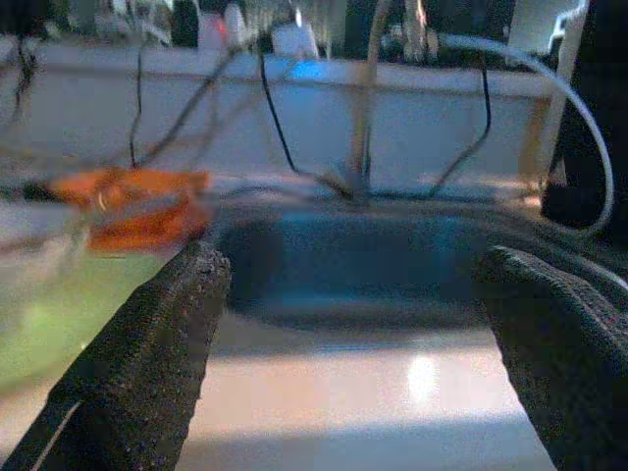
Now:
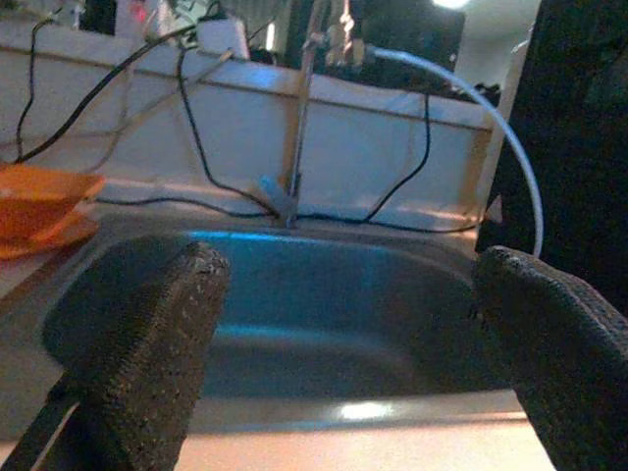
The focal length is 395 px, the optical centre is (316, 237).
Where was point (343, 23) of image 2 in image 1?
[418, 17]
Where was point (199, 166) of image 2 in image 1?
[279, 157]
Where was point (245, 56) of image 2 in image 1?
[316, 55]
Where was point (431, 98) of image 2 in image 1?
[488, 73]
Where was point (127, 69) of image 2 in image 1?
[216, 77]
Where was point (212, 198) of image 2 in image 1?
[293, 185]
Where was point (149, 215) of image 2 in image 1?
[242, 204]
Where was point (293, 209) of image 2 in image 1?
[365, 190]
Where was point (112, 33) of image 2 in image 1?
[197, 45]
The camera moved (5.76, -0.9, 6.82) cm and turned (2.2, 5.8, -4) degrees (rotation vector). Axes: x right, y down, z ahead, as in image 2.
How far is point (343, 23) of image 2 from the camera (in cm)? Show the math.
Match in image 1: (418, 17)
Lens distortion: small
With the camera's turn undone = (418, 17) rotated by (-2.2, -5.8, 4) degrees = (389, 47)
Disparity in x = 389 - 343 = 46 px
Pixels from centre = 389 - 316 = 73 px
Depth = (focal length * move right - pixels from centre * move ahead) / disparity = (395 * 5.76 - 73 * 6.82) / 46 = (2275.2 - 497.86) / 46 = 1777.34 / 46 = 38.6 cm
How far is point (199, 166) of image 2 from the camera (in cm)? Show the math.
Match in image 1: (279, 157)
Lens distortion: small
With the camera's turn undone = (279, 157) rotated by (-2.2, -5.8, 4) degrees = (244, 168)
Disparity in x = 244 - 199 = 45 px
Pixels from centre = 244 - 316 = -72 px
Depth = (focal length * move right - pixels from centre * move ahead) / disparity = (395 * 5.76 - (-72) * 6.82) / 45 = (2275.2 - (-491.04)) / 45 = 2766.24 / 45 = 61.5 cm
